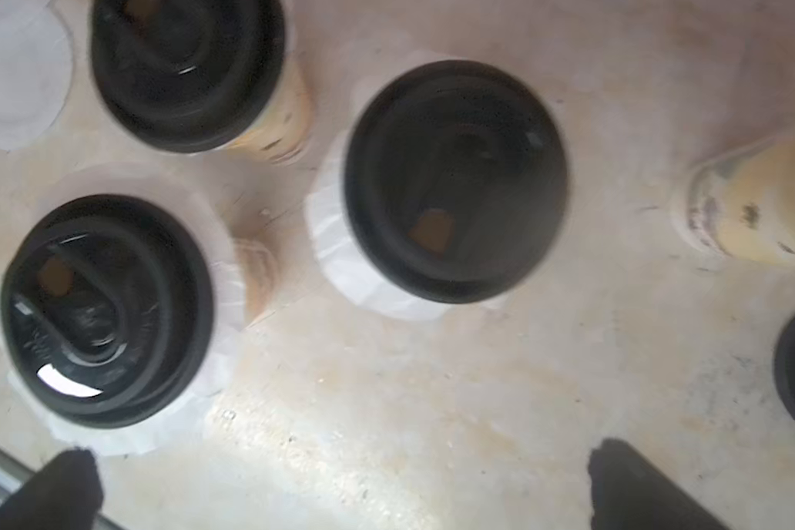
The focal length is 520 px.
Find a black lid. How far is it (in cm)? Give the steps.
Location: (457, 167)
Edges: (344, 181), (566, 181)
Apparent span = 566 - 344 = 222 px
Real span ≈ 8.3 cm
Depth = focal length × real span / apparent span = 520 × 8.3 / 222 = 19.4 cm
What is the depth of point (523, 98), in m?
0.196
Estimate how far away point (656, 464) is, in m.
0.349
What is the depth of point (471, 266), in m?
0.190
